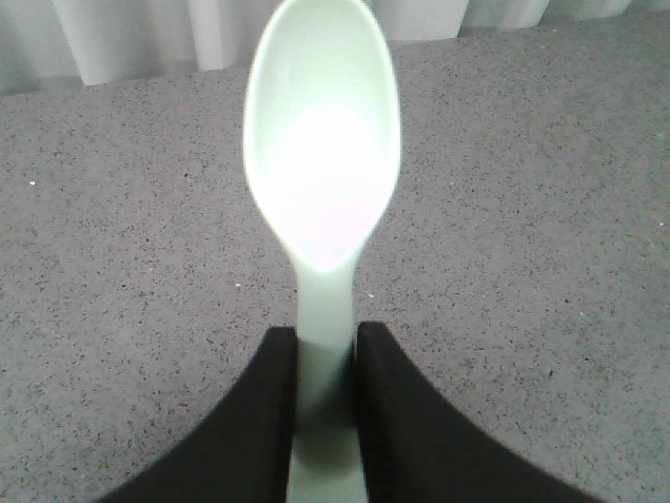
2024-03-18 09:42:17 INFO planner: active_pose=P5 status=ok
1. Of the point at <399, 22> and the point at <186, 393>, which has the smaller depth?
point at <186, 393>
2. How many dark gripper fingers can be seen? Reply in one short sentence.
Two dark gripper fingers can be seen.
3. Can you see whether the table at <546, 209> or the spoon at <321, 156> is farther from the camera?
table
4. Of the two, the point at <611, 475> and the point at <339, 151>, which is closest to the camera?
point at <339, 151>
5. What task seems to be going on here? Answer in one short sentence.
The gripper seems to be picking up or holding a pale green spoon.
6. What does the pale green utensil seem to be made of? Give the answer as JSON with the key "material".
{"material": "plastic"}
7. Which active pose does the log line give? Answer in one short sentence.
The active pose in the log line is P5.
